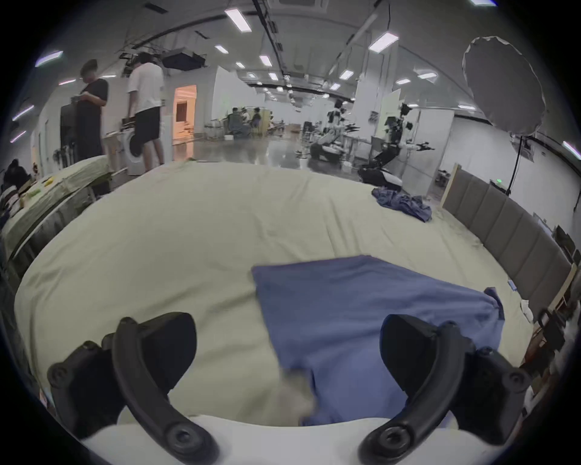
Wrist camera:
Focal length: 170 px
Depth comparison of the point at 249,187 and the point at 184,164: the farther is the point at 184,164.
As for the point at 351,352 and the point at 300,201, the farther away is the point at 300,201.
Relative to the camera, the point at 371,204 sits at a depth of 65.5 centimeters.
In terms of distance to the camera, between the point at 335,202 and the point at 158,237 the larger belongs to the point at 335,202.
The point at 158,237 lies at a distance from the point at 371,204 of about 72.5 centimeters.
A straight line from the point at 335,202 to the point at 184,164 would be 81.4 centimeters long.
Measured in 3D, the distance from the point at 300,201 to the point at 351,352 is 45.3 centimeters.
